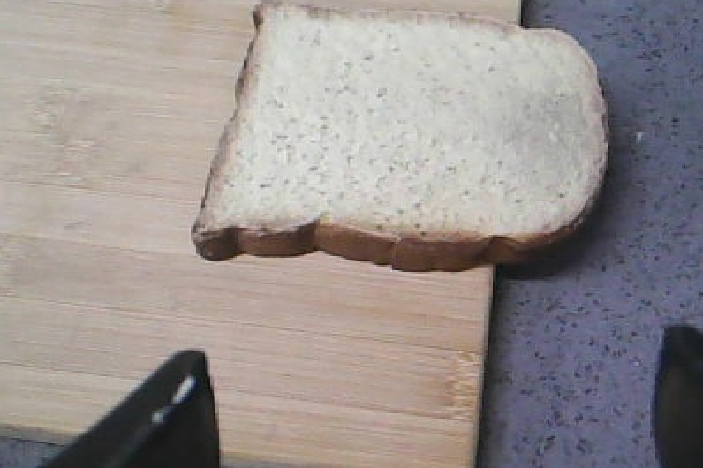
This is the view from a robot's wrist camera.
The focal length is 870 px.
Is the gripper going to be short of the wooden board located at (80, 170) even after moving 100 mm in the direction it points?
Yes
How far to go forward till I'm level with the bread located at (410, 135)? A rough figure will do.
198 mm
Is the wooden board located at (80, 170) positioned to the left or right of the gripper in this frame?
Left
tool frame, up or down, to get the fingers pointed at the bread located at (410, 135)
Down
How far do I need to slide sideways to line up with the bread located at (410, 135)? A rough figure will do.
10 mm left
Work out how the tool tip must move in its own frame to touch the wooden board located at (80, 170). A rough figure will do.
133 mm left, 44 mm down and 204 mm forward
